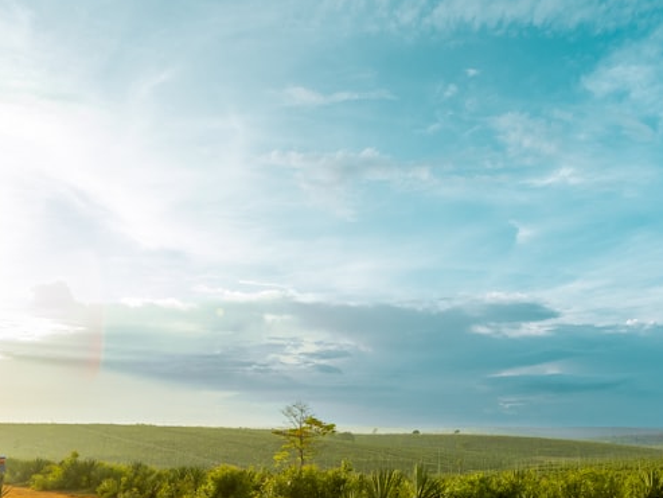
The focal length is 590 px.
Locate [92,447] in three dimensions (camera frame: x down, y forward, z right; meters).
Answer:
(18.80, 55.52, -21.81)

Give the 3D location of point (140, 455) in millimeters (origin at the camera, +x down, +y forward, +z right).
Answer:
(17268, 48671, -15350)

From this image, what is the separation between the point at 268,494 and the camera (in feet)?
50.3

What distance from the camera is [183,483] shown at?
63.4 ft

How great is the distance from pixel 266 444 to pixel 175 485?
4227cm

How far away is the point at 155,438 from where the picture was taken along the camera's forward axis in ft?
207

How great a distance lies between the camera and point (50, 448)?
54721mm

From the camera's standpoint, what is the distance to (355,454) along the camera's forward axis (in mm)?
50278

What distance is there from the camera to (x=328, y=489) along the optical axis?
15602mm

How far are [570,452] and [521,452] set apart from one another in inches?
291

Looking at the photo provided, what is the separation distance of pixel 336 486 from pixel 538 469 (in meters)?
24.7

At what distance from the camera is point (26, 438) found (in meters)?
63.4

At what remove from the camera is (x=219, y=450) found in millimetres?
52672

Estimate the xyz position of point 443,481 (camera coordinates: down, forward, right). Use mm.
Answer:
(7177, 17210, 3450)

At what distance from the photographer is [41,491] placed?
23528 mm

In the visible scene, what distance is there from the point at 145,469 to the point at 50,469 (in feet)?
18.3
